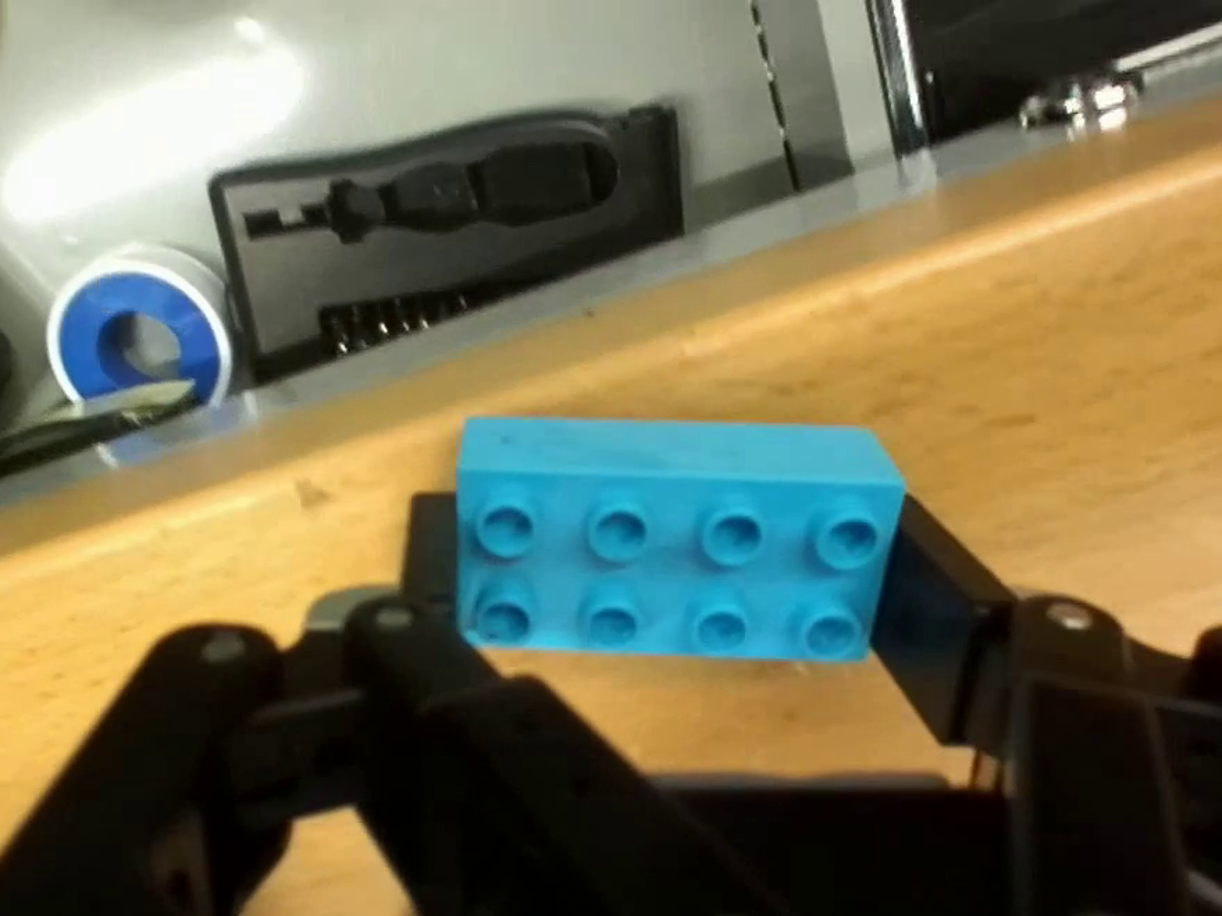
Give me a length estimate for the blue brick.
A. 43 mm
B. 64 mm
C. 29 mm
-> B
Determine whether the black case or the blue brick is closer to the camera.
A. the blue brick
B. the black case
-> A
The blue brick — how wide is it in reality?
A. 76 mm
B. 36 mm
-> B
